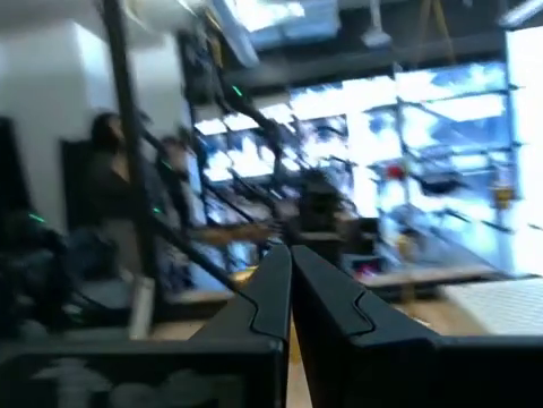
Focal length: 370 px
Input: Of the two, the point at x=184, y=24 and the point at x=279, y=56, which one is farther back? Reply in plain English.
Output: Of the pair the point at x=184, y=24 and the point at x=279, y=56, the one farther out is the point at x=279, y=56.
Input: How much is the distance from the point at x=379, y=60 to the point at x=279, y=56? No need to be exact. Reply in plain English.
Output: The distance separating the point at x=379, y=60 and the point at x=279, y=56 is roughly 3 ft.
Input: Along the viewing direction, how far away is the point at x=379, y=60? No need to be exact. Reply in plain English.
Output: In this image, the depth of the point at x=379, y=60 is roughly 12 ft.
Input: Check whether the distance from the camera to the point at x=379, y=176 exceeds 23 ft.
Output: no
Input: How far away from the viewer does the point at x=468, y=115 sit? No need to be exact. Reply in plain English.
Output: The point at x=468, y=115 lies at roughly 12 ft from the camera.
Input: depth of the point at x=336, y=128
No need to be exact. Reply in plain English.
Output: The range from the camera to the point at x=336, y=128 is 12 ft.
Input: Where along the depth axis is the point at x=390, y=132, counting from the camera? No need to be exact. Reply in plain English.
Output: Along the camera's viewing axis, the point at x=390, y=132 is 12 ft out.
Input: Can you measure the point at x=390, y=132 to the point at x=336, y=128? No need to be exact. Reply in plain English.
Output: The straight-line distance between the point at x=390, y=132 and the point at x=336, y=128 is 2 ft.
